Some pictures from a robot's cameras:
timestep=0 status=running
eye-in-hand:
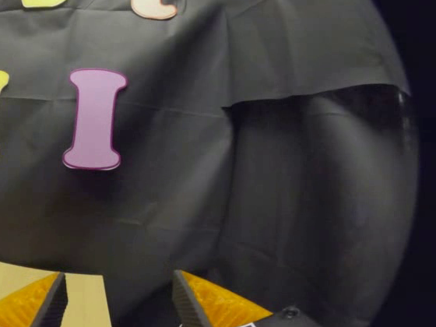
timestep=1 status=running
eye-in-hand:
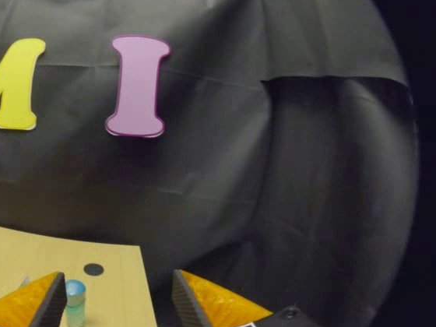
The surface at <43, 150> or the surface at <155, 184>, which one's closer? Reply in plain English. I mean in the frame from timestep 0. the surface at <43, 150>
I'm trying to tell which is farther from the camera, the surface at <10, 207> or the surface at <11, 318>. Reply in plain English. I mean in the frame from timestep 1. The surface at <10, 207> sits farther back.
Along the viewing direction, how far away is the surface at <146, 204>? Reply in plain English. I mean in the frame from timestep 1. 73.8 centimetres.
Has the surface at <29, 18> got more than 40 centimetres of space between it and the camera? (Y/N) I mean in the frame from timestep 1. Y.
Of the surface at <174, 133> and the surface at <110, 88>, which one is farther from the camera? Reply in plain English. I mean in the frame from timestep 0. The surface at <174, 133> is the more distant one.
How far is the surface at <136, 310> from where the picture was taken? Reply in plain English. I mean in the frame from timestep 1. It's roughly 48.1 centimetres from the lens.
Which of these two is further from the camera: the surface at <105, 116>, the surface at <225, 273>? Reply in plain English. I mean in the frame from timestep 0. That would be the surface at <225, 273>.
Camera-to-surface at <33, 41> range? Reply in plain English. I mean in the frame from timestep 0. It's about 54.3 centimetres away.
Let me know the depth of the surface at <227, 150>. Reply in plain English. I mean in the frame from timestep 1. It's 79.5 centimetres away.
